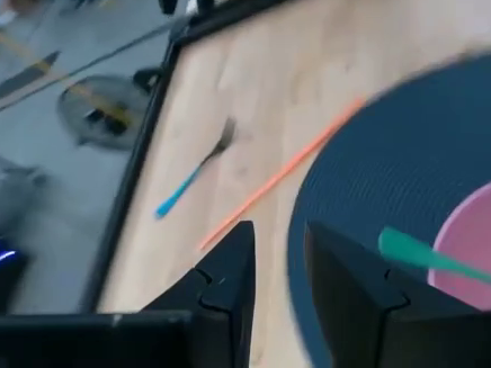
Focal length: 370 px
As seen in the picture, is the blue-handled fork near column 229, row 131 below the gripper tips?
No
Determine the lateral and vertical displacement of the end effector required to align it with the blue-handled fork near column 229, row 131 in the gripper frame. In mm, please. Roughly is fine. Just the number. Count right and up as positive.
(-31, -71)
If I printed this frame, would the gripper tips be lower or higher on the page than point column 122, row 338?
Higher
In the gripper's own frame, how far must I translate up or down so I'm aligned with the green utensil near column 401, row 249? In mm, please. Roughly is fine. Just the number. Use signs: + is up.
-69
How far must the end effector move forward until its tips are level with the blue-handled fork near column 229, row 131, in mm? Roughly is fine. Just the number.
408
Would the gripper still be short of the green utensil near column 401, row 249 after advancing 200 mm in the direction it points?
No
